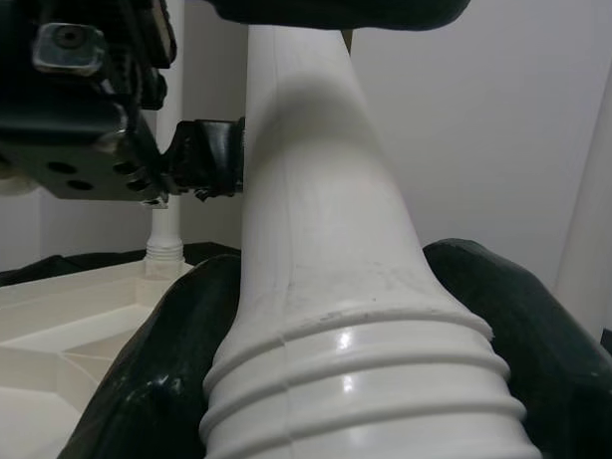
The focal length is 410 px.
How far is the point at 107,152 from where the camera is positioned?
82mm

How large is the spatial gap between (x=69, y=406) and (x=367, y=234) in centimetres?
28.9

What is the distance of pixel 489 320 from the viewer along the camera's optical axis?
0.07 meters

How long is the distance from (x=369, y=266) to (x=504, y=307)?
0.02 meters

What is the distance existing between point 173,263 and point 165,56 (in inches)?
18.09

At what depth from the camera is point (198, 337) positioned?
0.06m

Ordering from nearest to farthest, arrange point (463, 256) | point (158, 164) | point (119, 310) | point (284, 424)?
point (284, 424) → point (463, 256) → point (158, 164) → point (119, 310)

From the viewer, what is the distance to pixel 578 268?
0.27 m

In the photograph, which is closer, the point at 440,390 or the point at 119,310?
the point at 440,390

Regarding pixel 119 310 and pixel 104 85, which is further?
pixel 119 310

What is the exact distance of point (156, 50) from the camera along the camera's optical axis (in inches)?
3.95

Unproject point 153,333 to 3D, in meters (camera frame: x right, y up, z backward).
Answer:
(-0.023, -0.016, -0.062)

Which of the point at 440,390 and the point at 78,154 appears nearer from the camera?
the point at 440,390

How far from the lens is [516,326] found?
0.06 m

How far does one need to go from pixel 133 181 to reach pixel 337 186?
0.05 meters

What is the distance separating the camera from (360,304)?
0.185ft

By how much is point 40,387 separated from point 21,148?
269 mm

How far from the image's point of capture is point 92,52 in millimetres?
72

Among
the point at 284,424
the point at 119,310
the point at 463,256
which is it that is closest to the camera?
the point at 284,424

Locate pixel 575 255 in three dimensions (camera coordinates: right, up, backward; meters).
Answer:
(0.180, -0.017, -0.268)

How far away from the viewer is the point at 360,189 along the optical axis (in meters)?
0.07

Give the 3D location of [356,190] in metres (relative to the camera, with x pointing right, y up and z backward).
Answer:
(0.009, 0.007, -0.072)

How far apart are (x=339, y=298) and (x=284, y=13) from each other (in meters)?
0.05
